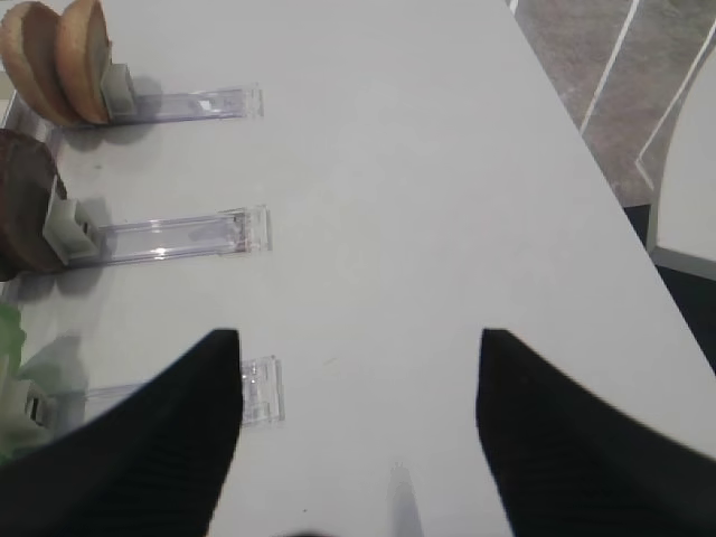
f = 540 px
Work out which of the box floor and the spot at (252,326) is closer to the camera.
no box floor visible
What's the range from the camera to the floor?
1650 mm
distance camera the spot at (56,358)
341 mm
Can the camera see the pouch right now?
no
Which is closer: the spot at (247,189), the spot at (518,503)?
the spot at (518,503)
